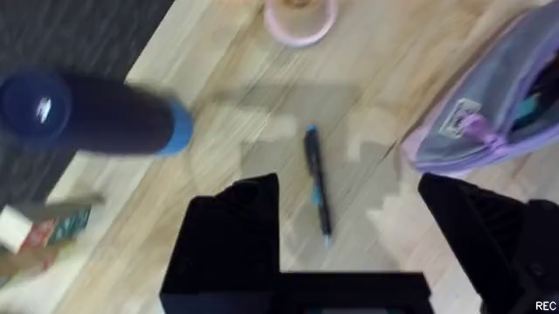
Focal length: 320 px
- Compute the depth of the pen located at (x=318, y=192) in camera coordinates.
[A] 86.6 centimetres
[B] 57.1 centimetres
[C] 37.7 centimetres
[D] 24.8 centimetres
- [C]
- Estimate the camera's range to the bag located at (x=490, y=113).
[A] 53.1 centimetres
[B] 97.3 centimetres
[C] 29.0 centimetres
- [C]
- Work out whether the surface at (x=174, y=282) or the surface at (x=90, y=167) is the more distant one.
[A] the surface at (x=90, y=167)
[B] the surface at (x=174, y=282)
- [A]
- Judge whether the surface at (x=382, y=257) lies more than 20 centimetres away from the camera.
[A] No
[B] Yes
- [B]
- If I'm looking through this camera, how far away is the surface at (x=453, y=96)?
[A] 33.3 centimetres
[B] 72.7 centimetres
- [A]
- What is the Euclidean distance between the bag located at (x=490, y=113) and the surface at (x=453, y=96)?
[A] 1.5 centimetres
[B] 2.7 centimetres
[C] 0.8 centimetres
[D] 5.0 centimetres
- [D]
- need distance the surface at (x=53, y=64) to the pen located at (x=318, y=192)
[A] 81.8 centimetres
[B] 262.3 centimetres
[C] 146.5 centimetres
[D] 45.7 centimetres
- [C]
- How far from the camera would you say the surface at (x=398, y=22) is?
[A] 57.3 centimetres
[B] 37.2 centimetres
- [B]
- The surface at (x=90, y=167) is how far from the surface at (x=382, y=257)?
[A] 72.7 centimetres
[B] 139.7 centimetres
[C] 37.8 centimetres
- [C]
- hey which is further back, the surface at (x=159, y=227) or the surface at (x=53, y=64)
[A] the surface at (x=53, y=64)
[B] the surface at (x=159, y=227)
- [A]
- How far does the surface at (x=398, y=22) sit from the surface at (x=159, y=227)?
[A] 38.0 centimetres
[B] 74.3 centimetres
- [A]
